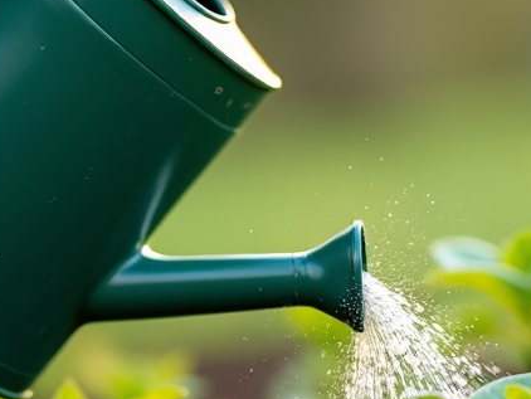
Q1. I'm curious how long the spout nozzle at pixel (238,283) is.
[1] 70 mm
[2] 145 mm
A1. [2] 145 mm

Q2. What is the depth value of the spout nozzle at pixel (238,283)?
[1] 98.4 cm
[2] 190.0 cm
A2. [1] 98.4 cm

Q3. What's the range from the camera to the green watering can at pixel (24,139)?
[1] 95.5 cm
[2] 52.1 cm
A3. [1] 95.5 cm

